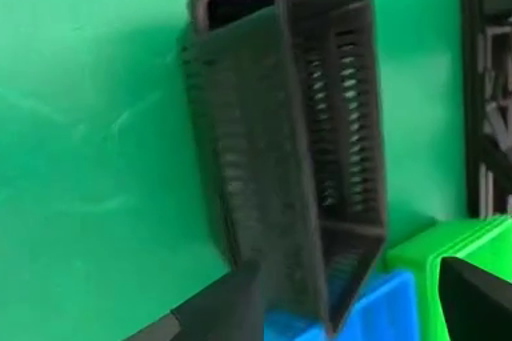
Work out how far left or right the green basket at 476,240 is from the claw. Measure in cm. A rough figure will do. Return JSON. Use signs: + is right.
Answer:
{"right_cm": 13}
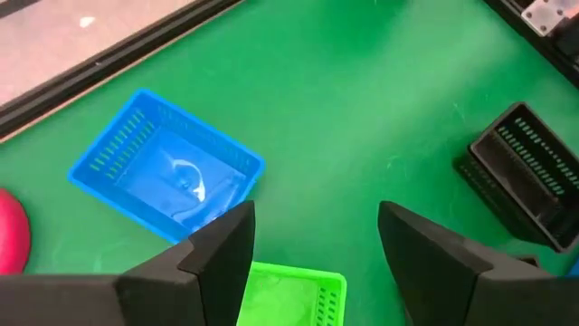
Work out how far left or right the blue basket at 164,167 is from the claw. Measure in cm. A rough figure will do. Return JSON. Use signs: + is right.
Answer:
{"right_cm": -16}
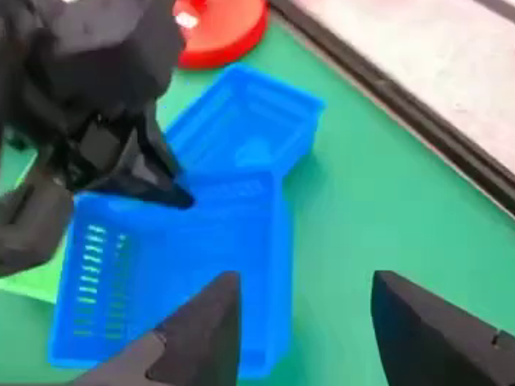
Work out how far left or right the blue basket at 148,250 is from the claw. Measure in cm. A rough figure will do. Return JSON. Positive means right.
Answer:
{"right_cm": -10}
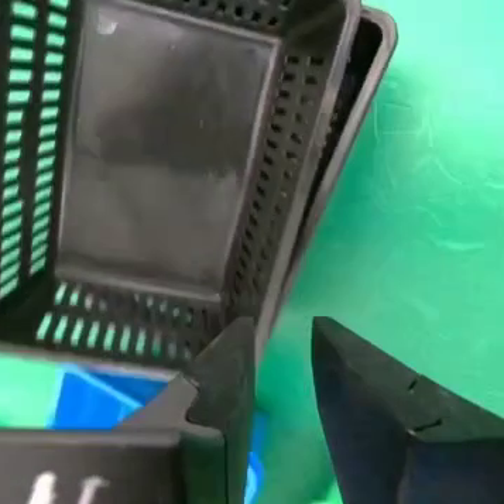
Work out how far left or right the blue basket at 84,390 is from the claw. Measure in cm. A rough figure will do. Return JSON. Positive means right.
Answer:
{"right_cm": -10}
